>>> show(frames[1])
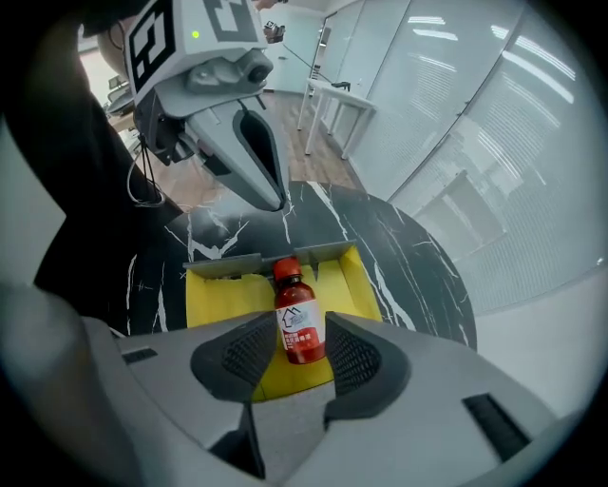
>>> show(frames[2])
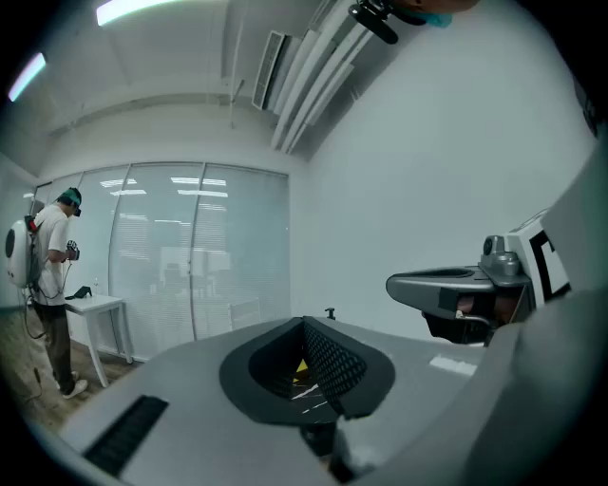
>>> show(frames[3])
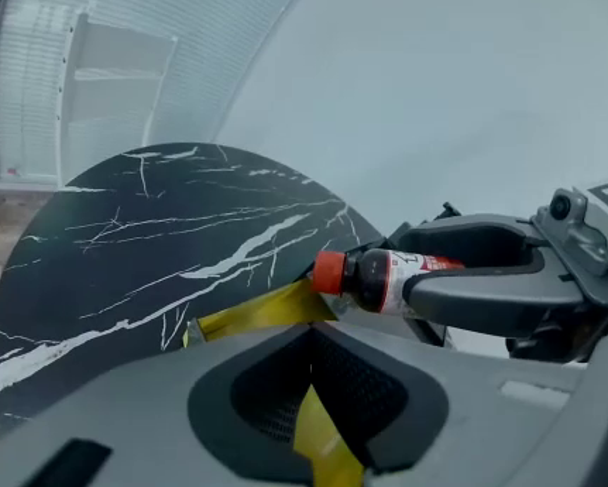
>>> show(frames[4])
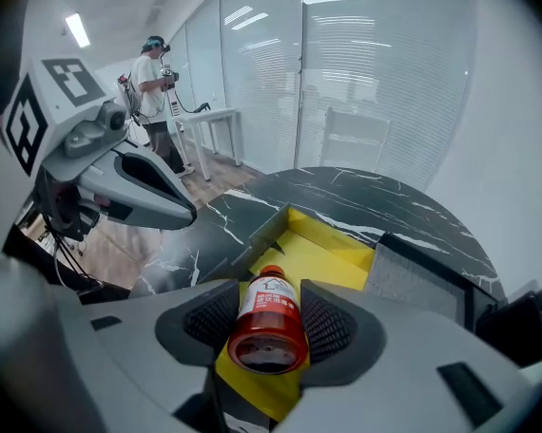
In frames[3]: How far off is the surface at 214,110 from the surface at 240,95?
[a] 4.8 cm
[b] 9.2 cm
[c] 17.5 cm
[c]
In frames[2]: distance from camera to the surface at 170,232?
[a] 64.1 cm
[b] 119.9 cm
[b]
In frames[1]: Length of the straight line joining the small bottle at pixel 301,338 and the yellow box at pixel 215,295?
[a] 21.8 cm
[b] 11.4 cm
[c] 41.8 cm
[b]
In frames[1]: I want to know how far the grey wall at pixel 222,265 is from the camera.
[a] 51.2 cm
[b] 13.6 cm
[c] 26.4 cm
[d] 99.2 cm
[b]
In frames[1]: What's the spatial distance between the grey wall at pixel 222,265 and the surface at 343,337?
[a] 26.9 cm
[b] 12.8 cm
[b]
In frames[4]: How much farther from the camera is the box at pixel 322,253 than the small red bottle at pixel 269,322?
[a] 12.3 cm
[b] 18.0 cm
[a]
